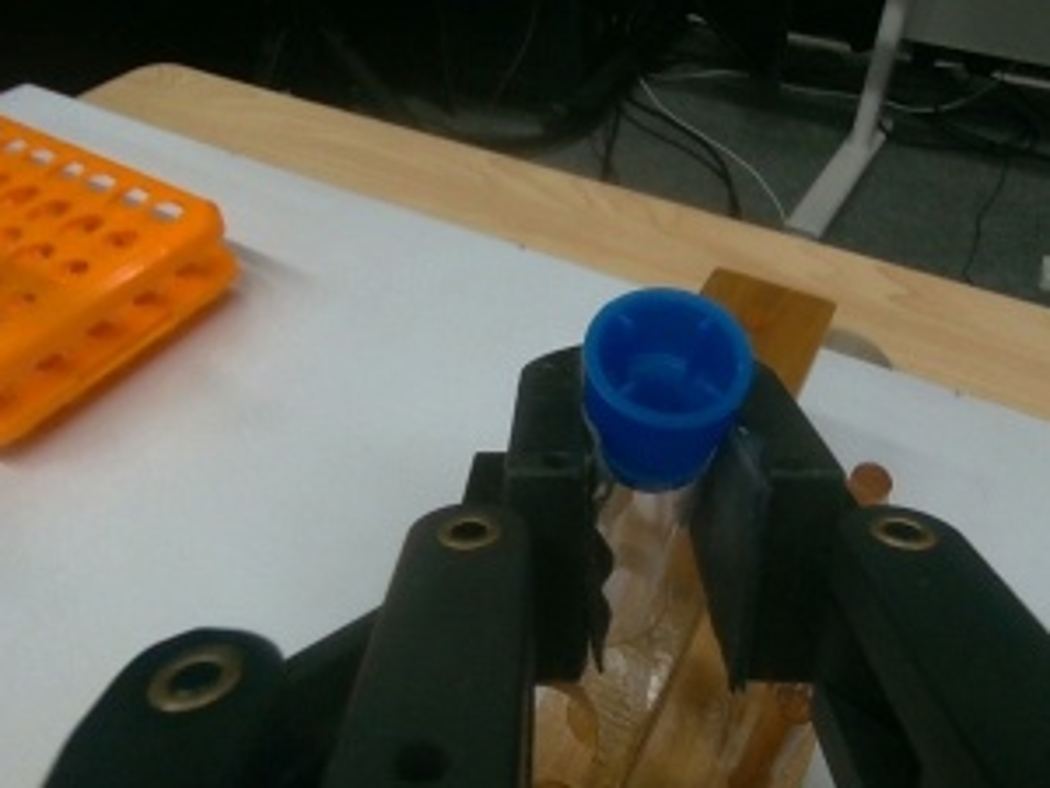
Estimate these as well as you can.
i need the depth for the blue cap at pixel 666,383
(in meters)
Approximately 0.089 meters
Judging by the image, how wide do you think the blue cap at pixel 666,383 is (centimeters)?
Approximately 1.8 centimeters
